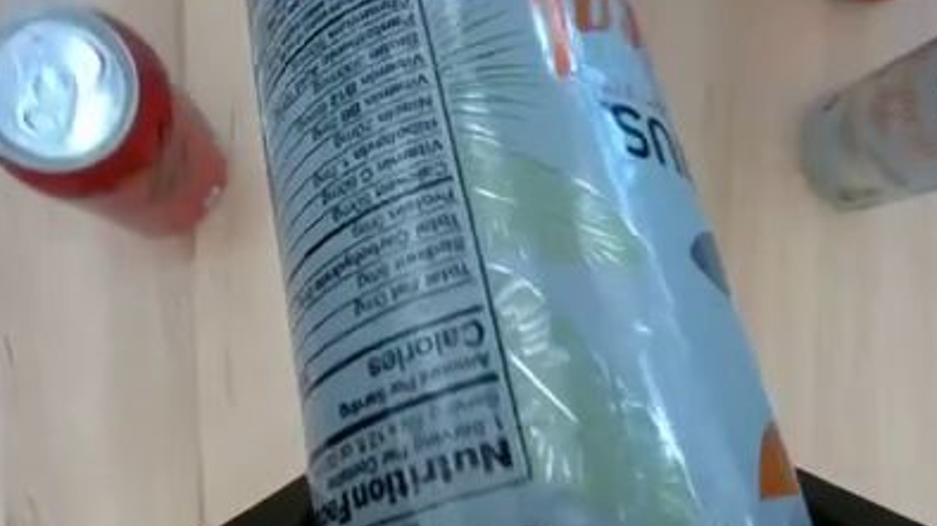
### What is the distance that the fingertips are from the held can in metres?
Straight-line range from the fingertips to the held can: 0.038 meters.

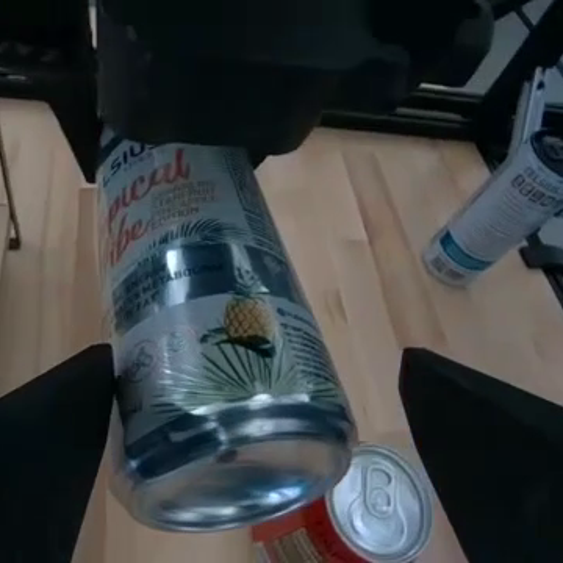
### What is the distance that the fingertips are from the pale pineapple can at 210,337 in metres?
Straight-line range from the fingertips to the pale pineapple can at 210,337: 0.016 meters.

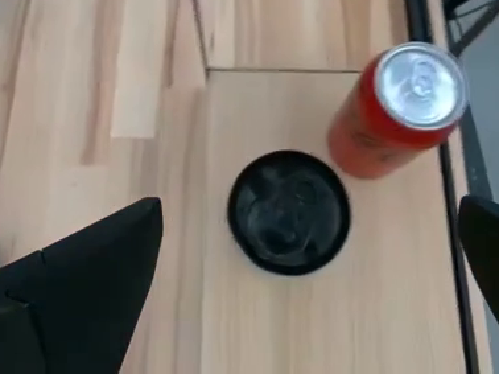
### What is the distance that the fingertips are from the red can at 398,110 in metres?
Straight-line range from the fingertips to the red can at 398,110: 0.150 meters.

